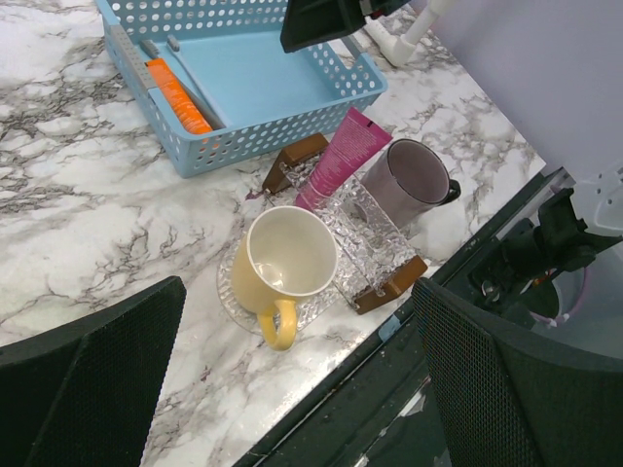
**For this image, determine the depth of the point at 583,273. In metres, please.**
0.645

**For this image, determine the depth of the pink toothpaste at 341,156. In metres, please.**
0.362

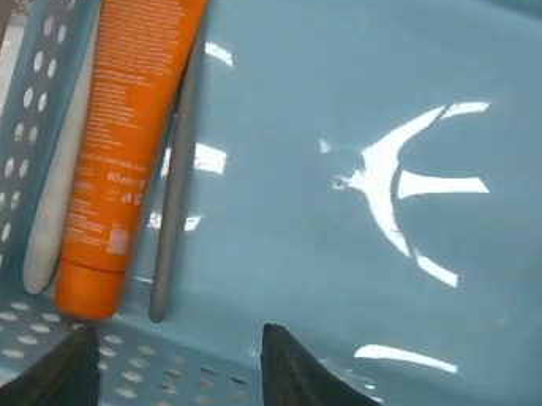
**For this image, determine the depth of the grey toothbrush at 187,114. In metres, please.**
0.275

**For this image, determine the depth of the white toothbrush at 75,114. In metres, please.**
0.274

